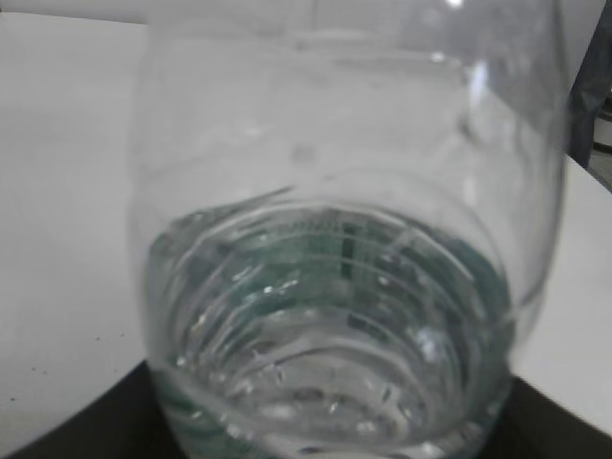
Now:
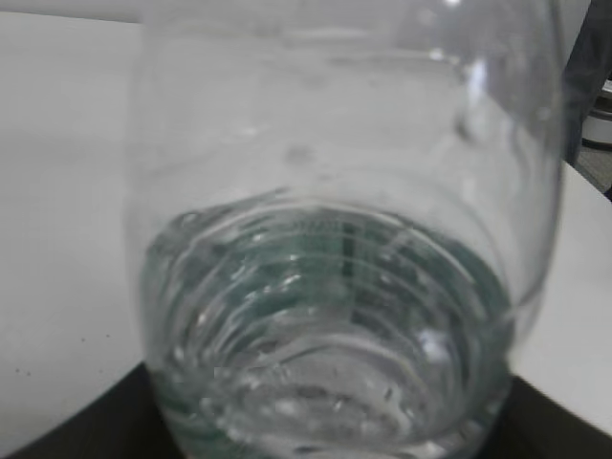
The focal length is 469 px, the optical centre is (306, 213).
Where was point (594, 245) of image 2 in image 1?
[610, 251]
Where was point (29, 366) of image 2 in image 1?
[46, 364]
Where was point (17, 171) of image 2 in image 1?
[35, 171]
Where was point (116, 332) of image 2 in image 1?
[131, 331]
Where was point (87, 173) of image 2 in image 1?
[103, 174]
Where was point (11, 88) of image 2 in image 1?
[29, 89]
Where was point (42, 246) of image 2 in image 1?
[59, 245]
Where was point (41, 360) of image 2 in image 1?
[58, 358]
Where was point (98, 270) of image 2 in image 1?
[114, 270]
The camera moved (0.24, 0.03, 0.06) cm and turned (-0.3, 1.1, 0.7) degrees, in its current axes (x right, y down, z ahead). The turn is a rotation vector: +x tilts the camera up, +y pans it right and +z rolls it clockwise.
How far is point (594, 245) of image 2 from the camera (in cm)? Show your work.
Match in image 1: (610, 251)
Lens distortion: small
Without the rotation = (610, 251) rotated by (0.3, -1.1, -0.7) degrees = (598, 244)
Parallax in x = 598 − 594 = 4 px, too small to triangulate
Estimated depth ≈ 26.8 cm
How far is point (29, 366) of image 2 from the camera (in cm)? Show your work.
Match in image 1: (46, 364)
Lens distortion: small
Without the rotation = (46, 364) rotated by (0.3, -1.1, -0.7) degrees = (36, 366)
Parallax in x = 36 − 29 = 7 px, too small to triangulate
Estimated depth ≈ 16.5 cm
